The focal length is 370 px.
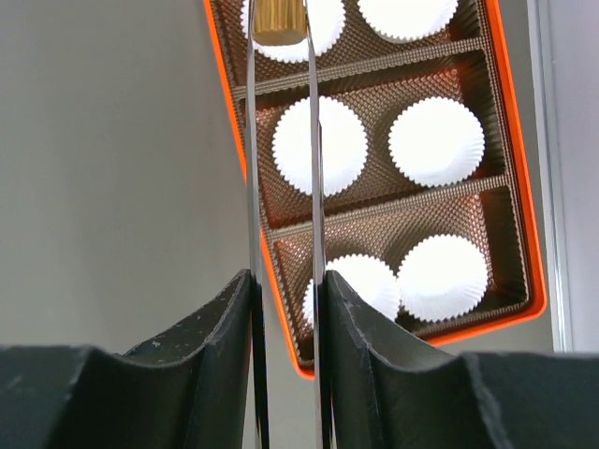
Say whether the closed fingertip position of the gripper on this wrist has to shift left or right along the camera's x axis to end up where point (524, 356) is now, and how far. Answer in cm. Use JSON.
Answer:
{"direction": "right", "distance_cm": 2.5}

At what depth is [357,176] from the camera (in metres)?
0.28

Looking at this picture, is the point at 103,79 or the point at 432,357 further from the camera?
the point at 103,79

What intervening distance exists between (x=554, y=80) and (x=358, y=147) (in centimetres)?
23.2

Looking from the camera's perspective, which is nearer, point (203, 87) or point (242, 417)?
point (242, 417)

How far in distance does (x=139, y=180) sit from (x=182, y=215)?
4.5cm

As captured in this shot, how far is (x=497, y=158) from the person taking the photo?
28.4 cm

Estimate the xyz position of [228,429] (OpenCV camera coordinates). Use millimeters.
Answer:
(-14, 41, 74)

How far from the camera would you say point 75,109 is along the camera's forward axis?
0.29 meters

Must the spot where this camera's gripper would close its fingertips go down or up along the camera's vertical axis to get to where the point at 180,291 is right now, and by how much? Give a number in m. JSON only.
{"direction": "down", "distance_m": 0.033}

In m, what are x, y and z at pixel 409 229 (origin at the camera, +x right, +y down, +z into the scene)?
(0.093, 0.002, 0.310)

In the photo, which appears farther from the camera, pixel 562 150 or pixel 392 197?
pixel 562 150

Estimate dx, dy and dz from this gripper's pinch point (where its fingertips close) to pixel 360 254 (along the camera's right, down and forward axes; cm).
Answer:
(5.5, 0.3, 15.9)

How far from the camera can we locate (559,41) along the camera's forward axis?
1.140 feet

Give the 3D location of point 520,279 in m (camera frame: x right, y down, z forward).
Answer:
(0.178, 0.041, 0.292)

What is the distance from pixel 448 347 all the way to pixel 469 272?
0.08 m

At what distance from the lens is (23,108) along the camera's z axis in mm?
284

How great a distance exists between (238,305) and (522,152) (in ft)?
0.84

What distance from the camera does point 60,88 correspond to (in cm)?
28.6

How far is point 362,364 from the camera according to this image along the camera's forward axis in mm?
62

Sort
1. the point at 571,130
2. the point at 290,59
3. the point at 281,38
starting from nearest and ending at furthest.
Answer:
1. the point at 281,38
2. the point at 290,59
3. the point at 571,130

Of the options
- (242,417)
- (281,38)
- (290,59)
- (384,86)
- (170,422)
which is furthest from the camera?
(384,86)

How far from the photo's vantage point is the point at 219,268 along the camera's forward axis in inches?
12.16

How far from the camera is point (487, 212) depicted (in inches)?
12.26

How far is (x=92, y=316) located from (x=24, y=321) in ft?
0.17

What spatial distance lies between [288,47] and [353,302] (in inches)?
9.22

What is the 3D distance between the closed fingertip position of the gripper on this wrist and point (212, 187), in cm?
17.7
